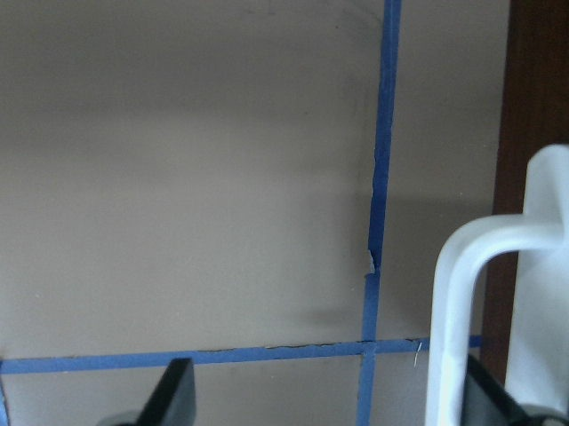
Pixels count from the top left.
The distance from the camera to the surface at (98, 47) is twenty-two centimetres.
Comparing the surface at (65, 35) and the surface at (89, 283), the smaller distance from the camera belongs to the surface at (65, 35).
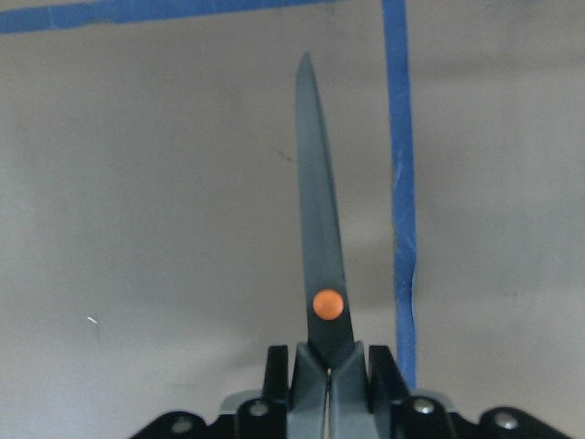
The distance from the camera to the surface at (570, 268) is twenty-one centimetres.
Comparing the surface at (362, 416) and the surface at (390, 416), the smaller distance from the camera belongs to the surface at (390, 416).
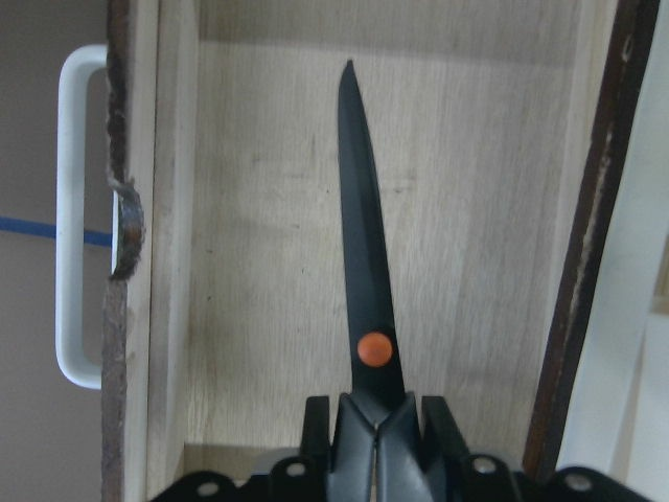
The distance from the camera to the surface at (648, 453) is seventeen centimetres.
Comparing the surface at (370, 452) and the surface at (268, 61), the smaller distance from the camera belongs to the surface at (370, 452).
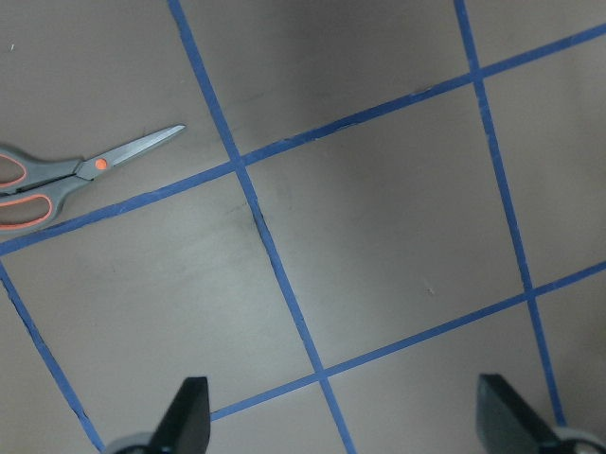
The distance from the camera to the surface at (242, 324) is forty-five centimetres.
